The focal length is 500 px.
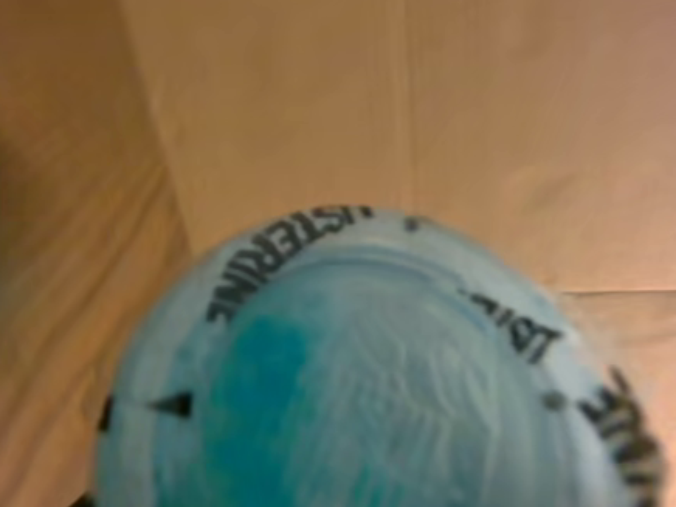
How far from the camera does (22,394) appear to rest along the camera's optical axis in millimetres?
199

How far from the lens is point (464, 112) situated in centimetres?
32.1

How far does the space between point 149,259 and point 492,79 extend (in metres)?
0.243

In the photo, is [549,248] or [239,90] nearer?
[239,90]

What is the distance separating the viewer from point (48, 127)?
0.232m

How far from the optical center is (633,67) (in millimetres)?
297

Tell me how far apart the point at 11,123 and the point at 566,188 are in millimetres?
321

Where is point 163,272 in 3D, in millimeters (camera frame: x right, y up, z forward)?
(-122, -13, 343)

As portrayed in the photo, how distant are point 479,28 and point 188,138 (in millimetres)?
204

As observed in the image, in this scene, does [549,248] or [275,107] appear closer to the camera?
[275,107]

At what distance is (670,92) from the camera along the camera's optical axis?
0.302 metres

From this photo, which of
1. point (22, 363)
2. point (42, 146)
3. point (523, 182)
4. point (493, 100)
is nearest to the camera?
point (22, 363)

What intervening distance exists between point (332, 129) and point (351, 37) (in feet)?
0.194

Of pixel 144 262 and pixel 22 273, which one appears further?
pixel 144 262

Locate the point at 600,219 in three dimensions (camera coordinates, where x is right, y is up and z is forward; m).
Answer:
(0.176, 0.023, 0.349)

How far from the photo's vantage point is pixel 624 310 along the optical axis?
1.270ft

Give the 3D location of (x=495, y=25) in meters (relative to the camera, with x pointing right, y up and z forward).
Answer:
(0.090, 0.131, 0.293)

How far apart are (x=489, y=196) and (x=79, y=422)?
28.1cm

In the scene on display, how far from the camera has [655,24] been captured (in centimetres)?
28.4

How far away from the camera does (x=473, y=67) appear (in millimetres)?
306

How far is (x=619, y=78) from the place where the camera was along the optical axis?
0.301 metres

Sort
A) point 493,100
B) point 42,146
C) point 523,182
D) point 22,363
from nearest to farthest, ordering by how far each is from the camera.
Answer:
point 22,363, point 42,146, point 493,100, point 523,182

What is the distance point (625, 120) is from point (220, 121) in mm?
257
